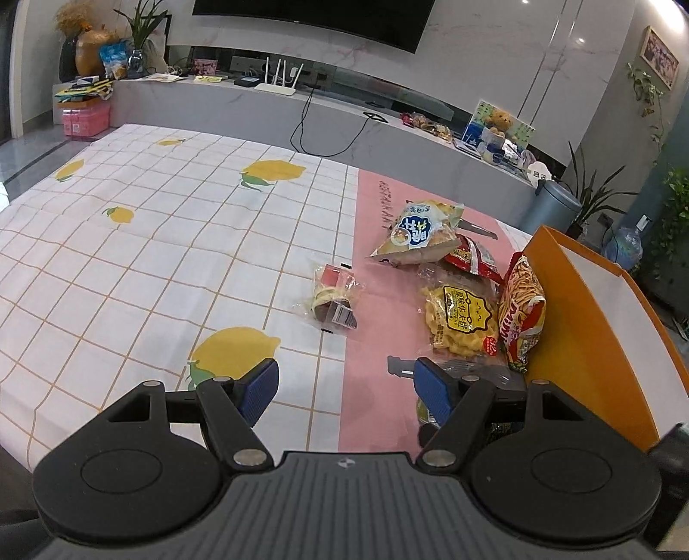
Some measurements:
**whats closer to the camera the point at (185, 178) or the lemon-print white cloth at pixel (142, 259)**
The lemon-print white cloth at pixel (142, 259)

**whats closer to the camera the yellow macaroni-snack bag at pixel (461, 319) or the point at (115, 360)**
The point at (115, 360)

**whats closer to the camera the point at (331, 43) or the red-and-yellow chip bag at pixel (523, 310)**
The red-and-yellow chip bag at pixel (523, 310)

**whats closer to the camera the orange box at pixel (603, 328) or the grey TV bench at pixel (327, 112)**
The orange box

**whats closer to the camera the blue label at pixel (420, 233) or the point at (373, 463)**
The point at (373, 463)

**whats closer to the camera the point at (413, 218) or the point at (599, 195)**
The point at (413, 218)

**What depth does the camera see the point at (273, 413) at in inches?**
8 inches

